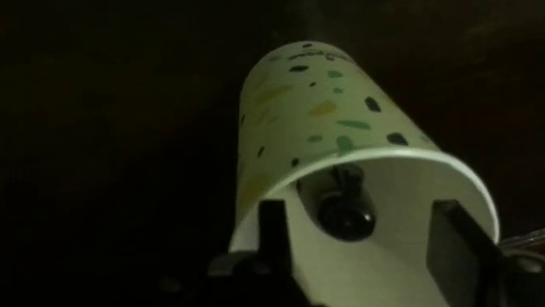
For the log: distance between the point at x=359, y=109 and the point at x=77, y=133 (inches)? about 5.5in
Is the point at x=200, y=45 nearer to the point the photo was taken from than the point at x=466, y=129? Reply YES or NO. YES
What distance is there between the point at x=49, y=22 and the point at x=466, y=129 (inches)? about 7.9in
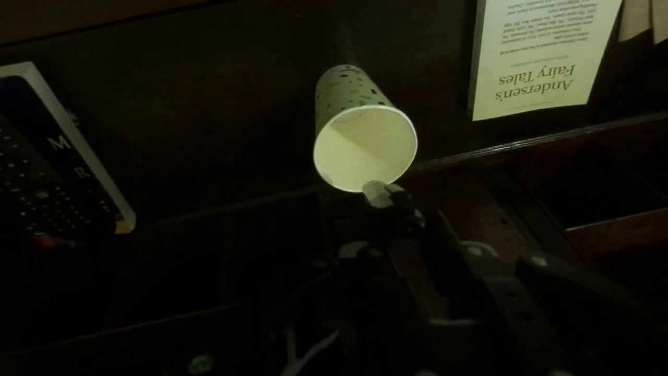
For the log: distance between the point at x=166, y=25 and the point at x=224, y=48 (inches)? about 2.0in
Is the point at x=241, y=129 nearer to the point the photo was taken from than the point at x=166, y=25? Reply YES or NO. NO
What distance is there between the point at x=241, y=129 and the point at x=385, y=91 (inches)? about 6.2in
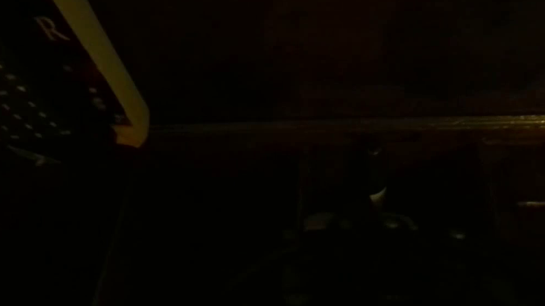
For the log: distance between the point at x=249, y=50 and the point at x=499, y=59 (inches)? about 5.2in
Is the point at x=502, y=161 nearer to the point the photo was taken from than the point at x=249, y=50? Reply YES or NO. NO
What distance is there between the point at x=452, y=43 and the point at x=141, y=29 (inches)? about 6.4in
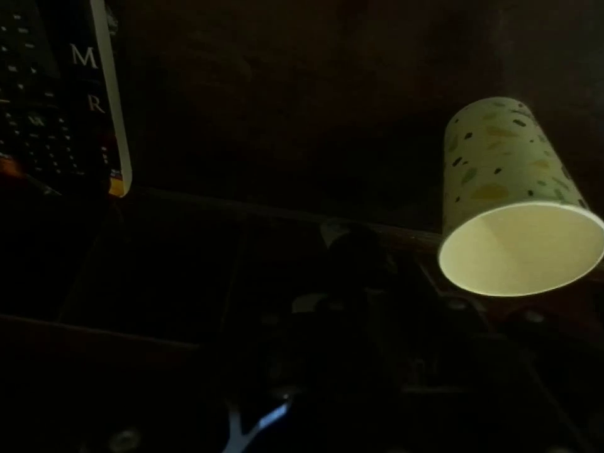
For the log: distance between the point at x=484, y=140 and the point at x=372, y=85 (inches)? about 3.2in
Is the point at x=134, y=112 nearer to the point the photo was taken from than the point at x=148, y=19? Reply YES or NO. NO
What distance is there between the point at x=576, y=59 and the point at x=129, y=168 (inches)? about 12.8in
